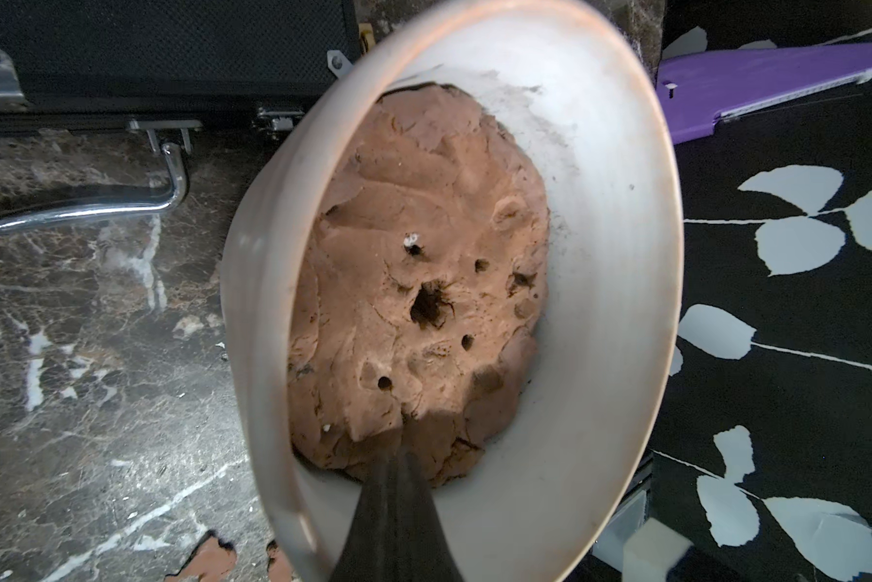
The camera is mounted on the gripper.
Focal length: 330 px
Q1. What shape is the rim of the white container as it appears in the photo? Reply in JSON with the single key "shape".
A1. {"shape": "oval"}

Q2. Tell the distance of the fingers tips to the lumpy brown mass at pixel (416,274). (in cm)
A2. 5.9 centimetres

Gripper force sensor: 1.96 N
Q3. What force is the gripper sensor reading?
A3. The gripper force sensor reads 1.96 N.

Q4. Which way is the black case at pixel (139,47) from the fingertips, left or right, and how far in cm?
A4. 10.6 centimetres to the left

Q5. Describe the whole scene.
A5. A white bowl holds a lumpy reddish-brown, clay-like mass with several holes in it, and a dark gripper tip reaches in from the bottom edge. The bowl is on a dark marbled surface with pale veins, with a black case with metal fittings at the upper left. On the right are a purple object and a black surface with a white leaf pattern.

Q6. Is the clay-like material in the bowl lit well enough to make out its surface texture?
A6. Yes, it is lit well enough to see its bumps and holes.

